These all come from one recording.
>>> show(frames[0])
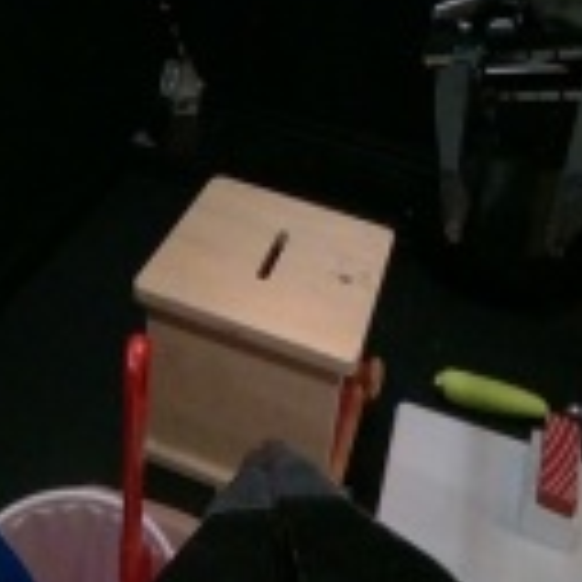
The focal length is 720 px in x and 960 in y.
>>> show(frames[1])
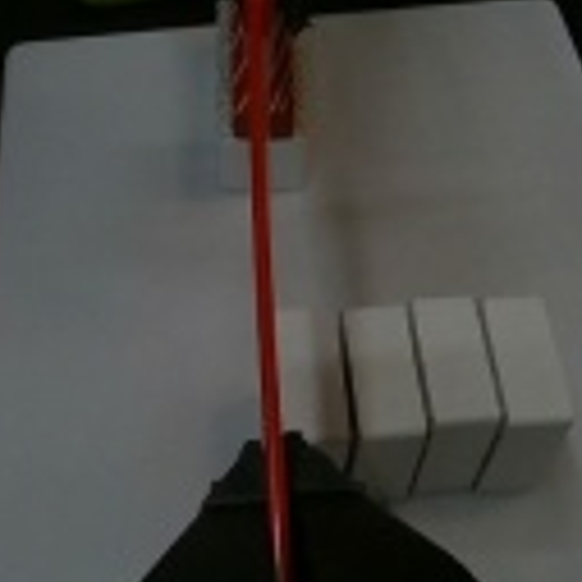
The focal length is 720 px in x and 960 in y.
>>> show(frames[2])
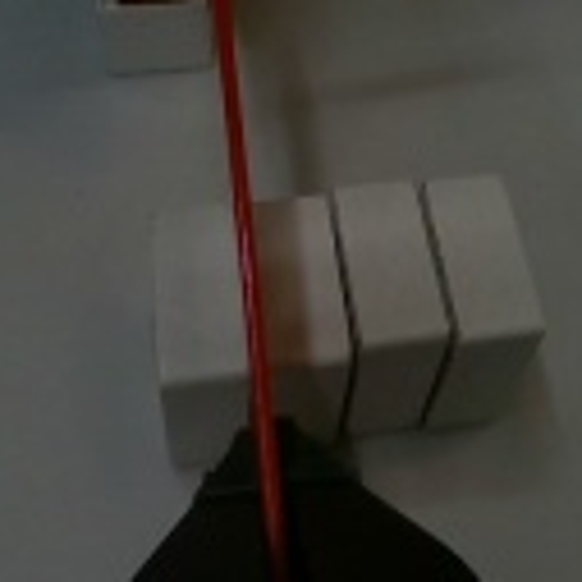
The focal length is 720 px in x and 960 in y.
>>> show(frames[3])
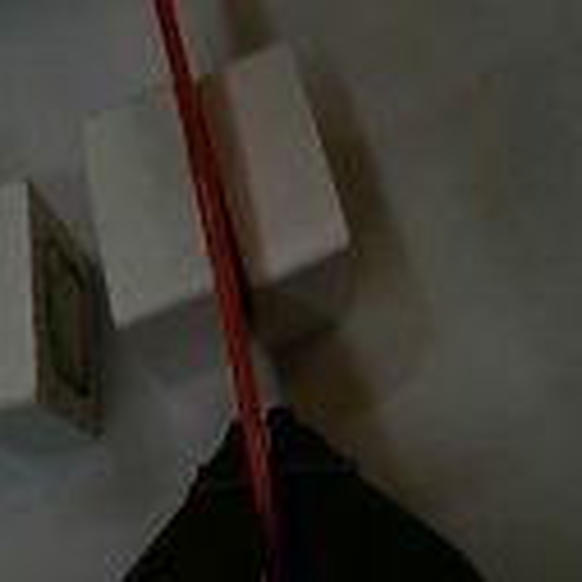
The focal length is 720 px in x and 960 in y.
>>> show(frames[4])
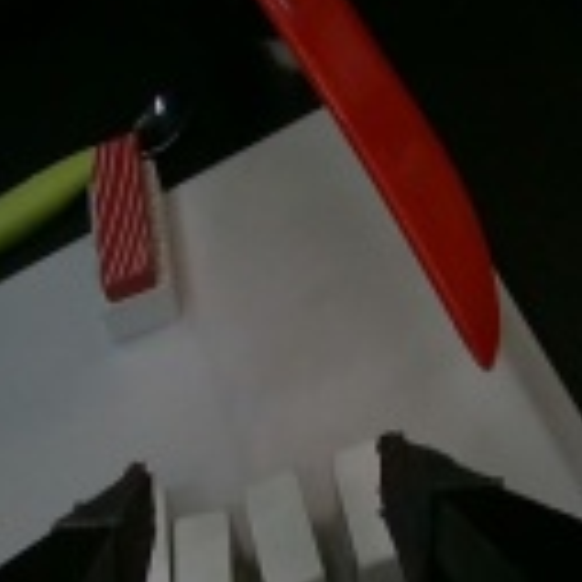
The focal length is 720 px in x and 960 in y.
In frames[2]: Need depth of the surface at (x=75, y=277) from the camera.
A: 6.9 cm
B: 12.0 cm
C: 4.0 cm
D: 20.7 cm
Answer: D
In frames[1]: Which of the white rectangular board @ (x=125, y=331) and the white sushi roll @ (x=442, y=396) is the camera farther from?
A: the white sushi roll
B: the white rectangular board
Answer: B
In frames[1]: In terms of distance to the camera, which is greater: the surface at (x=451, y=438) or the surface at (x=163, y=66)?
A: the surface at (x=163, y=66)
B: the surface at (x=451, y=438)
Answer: A
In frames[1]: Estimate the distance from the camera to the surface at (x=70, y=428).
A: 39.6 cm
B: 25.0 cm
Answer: B
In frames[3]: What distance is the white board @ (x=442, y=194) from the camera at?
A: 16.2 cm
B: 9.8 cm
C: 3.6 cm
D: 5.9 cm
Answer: A
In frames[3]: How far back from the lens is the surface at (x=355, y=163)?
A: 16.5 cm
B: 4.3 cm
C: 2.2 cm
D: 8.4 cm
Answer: A
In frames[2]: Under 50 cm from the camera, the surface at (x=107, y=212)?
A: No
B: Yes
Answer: B
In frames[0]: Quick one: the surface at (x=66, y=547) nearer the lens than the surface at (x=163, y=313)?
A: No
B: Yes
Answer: B
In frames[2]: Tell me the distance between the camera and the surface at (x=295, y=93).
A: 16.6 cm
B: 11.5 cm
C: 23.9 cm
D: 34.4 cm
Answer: C
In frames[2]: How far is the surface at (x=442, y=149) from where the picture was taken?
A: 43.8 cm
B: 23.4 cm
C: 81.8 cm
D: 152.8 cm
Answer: B
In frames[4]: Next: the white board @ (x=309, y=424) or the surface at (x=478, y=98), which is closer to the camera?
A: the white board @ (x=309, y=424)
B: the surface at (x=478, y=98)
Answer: A
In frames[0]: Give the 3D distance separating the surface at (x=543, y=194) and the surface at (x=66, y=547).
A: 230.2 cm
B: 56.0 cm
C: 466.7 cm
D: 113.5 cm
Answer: B
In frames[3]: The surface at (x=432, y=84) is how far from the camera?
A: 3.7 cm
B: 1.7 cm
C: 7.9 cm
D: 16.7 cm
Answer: D
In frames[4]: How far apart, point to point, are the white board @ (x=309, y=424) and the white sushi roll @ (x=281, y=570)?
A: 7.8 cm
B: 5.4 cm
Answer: A
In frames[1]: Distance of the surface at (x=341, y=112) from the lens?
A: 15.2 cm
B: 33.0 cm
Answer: B
